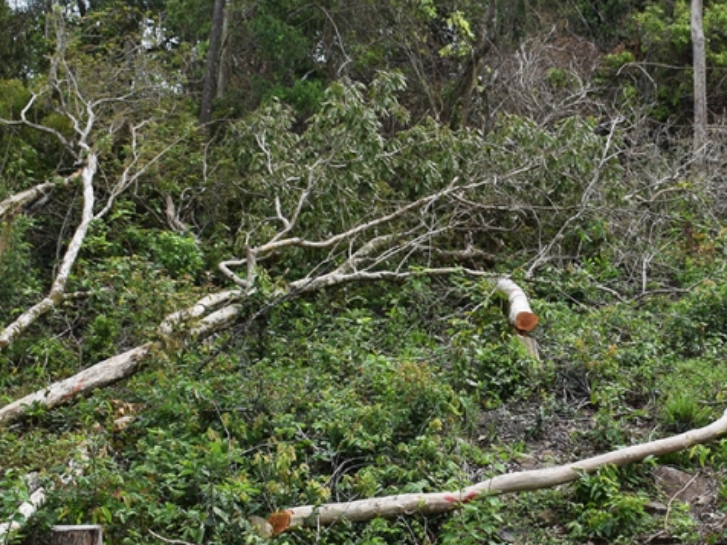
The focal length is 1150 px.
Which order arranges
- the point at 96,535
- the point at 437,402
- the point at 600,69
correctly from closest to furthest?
1. the point at 96,535
2. the point at 437,402
3. the point at 600,69

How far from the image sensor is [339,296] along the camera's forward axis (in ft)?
33.9

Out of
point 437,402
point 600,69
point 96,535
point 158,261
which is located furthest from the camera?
point 600,69

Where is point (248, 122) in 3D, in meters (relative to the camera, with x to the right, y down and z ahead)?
(-1.21, -1.62, 12.87)

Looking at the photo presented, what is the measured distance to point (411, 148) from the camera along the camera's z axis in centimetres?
1160

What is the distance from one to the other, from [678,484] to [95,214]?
7022 millimetres

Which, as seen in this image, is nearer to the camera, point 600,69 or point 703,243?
point 703,243

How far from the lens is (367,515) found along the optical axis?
615 cm

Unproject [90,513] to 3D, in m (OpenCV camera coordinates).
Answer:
(-1.38, 1.25, 6.12)

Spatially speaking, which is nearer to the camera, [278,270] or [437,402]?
[437,402]

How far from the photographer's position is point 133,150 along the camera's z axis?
1245 cm

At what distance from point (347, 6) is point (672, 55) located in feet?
15.6

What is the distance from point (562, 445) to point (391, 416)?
1.12m

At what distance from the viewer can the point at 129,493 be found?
5.97 metres

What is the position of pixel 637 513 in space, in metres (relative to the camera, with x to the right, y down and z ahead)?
(1.50, 1.33, 6.14)

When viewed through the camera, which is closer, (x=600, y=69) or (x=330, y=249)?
(x=330, y=249)

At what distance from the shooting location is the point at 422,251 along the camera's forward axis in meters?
11.0

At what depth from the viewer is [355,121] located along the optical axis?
11651 millimetres

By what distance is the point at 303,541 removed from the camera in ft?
19.8

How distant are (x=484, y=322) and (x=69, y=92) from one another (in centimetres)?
596

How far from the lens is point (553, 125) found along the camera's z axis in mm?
13268

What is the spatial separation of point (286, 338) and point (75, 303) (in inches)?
73.4

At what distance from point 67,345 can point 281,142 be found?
3455 millimetres
